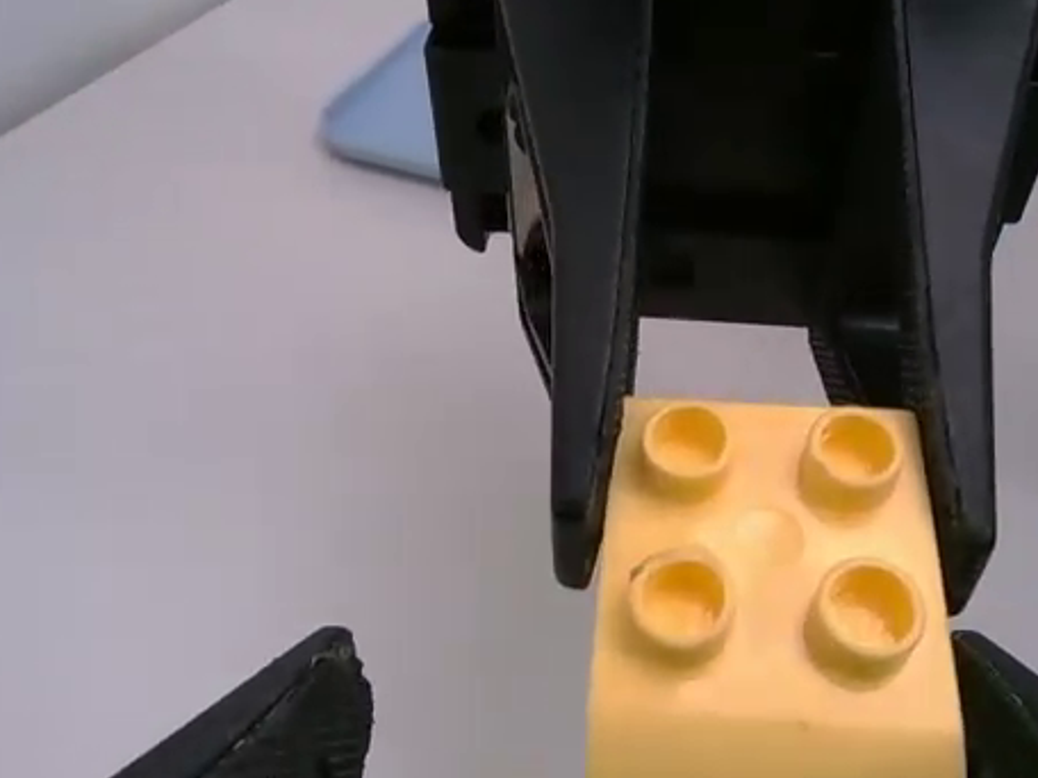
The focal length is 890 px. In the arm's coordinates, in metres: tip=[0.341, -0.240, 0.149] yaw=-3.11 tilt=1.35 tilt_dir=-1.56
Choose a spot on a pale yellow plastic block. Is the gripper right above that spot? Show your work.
Pale yellow plastic block: at (770, 692)
Spot straight below the gripper: (645, 679)
Gap right in the picture ≈ 0.008 m
Gap up in the picture ≈ -0.012 m
Picture right, in the arm's axes = (cos(yaw), sin(yaw)) = (cos(-3.11), sin(-3.11)) = (-1.000, -0.032)
Picture up, in the arm's axes = (-sin(yaw), cos(yaw)) = (0.032, -1.000)
Move = gap right * picture right + gap up * picture up = 0.008 * (-1.000, -0.032) + (-0.012) * (0.032, -1.000) = (-0.008, 0.012) m
Target = tip + move = (0.341, -0.240) + (-0.008, 0.012) = (0.333, -0.228) m
Length of the move = sqrt((-0.008)^2 + 0.012^2) = 0.014 m
Lined up (within 0.02 m)? 0.014 < 0.02, so yes
